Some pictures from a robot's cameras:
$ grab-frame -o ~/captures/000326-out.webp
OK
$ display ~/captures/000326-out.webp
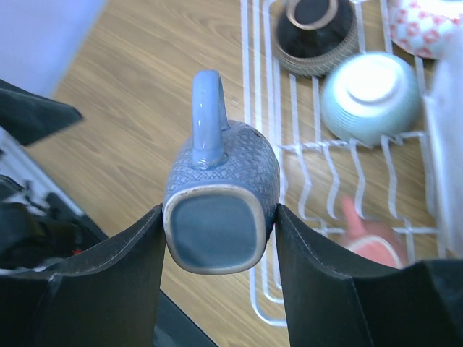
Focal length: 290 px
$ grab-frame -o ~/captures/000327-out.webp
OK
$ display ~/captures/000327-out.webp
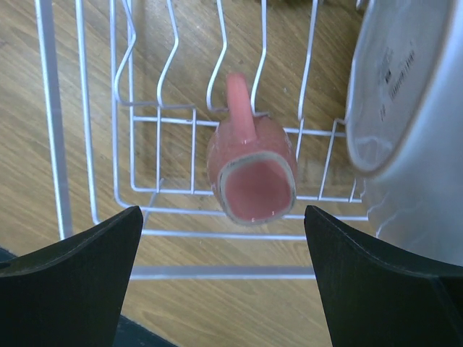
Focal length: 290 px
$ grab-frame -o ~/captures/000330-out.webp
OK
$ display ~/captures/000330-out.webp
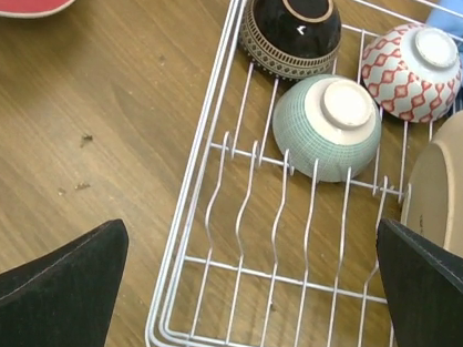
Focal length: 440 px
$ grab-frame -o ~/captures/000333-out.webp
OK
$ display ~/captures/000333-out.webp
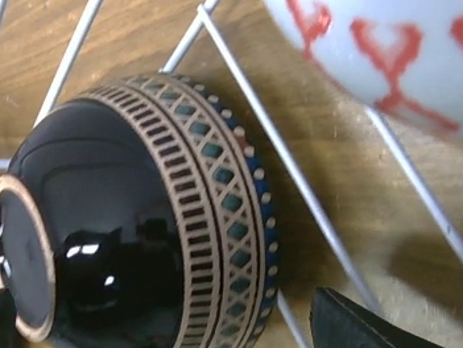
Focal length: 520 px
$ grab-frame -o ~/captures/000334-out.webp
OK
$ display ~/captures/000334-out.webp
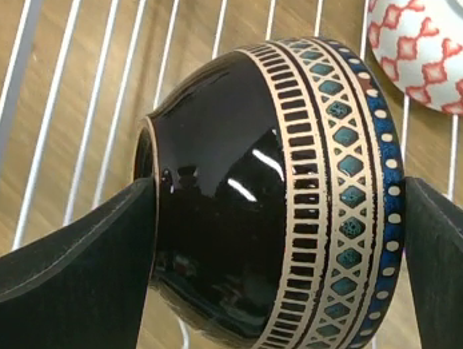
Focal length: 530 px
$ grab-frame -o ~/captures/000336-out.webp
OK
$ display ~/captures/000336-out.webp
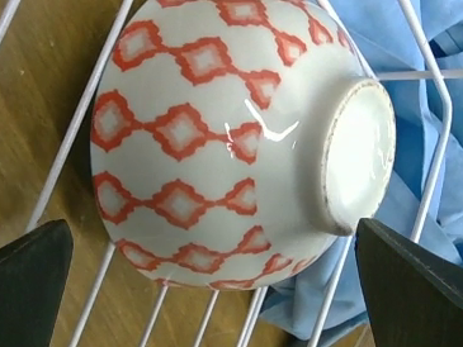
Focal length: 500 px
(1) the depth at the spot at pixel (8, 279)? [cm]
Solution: 10.8 centimeters
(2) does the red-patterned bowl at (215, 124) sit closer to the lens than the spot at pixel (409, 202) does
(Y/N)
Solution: Y
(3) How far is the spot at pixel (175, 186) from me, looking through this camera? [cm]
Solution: 13.6 centimeters
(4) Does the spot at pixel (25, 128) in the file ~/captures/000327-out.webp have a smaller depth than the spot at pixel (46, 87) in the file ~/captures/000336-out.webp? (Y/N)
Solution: N
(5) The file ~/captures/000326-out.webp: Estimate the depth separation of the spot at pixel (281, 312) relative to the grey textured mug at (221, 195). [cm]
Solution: 25.8 centimeters
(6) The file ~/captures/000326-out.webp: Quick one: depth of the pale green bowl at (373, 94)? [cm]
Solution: 29.0 centimeters
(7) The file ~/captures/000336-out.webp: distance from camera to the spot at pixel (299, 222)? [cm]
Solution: 14.7 centimeters
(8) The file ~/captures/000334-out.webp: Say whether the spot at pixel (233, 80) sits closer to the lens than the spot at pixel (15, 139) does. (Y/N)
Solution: Y
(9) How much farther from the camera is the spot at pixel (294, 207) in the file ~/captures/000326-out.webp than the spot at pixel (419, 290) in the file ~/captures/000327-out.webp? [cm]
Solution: 32.5 centimeters
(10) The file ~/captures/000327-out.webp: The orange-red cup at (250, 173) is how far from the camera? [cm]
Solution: 15.6 centimeters
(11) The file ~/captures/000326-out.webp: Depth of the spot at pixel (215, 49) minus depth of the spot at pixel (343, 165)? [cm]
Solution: 8.6 centimeters
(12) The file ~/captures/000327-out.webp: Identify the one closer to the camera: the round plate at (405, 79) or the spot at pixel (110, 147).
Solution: the round plate at (405, 79)
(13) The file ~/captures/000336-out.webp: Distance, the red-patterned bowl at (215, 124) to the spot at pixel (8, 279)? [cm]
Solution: 6.2 centimeters
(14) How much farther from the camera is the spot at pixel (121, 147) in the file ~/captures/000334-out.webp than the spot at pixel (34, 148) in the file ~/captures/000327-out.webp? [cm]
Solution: 9.0 centimeters
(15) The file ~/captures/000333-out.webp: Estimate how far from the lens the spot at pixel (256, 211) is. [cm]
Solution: 15.1 centimeters
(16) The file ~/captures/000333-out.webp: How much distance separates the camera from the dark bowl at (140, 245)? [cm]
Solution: 13.8 centimeters
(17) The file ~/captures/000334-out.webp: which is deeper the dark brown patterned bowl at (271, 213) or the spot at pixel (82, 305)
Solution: the dark brown patterned bowl at (271, 213)
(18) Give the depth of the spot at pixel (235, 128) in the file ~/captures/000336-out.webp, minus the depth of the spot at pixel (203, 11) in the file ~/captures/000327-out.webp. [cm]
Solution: -9.4 centimeters
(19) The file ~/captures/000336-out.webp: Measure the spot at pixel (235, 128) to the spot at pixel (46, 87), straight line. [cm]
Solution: 6.5 centimeters
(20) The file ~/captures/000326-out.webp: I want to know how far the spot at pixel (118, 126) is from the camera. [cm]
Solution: 50.1 centimeters
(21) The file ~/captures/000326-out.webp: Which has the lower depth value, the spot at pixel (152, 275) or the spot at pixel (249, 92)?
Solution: the spot at pixel (152, 275)
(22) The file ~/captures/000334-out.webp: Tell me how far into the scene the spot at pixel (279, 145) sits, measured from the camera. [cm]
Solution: 13.4 centimeters
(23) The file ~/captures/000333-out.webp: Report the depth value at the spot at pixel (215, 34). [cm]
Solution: 16.8 centimeters
